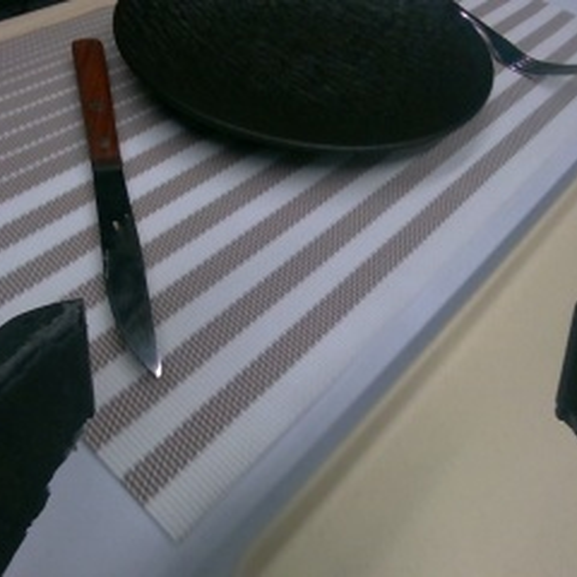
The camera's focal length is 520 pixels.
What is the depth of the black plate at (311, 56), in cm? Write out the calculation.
Real span ≈ 19.0 cm
Edges: (135, 75), (494, 75)
Span in the image = 494 - 135 = 359 px
Depth = focal length × real span / span in the image = 520 × 19.0 / 359 = 27.5 cm
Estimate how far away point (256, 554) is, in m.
0.140
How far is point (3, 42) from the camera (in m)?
0.291
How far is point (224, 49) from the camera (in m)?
0.288
